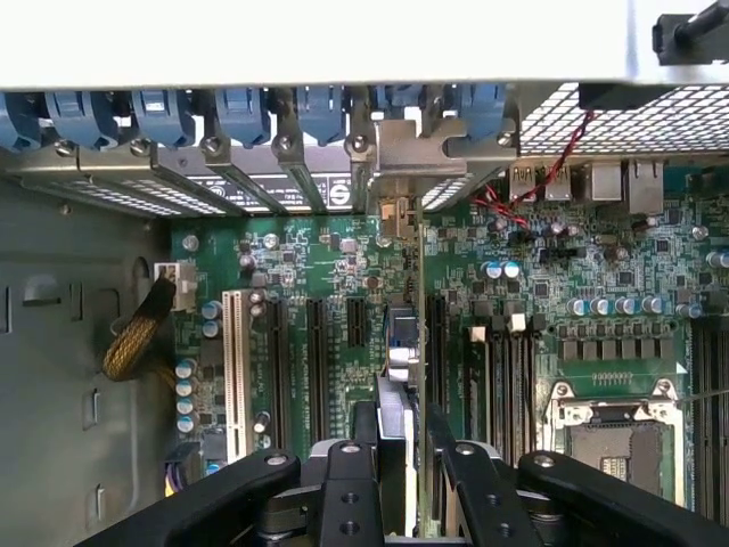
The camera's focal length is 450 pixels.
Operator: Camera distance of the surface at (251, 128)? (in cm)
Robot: approximately 11.2 cm
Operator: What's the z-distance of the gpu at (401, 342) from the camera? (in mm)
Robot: approximately 147 mm
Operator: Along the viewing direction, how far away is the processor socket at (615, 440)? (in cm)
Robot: approximately 23.5 cm
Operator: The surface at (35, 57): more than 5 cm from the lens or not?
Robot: yes
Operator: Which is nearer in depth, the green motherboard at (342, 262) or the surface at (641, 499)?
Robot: the surface at (641, 499)
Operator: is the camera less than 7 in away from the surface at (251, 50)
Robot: yes
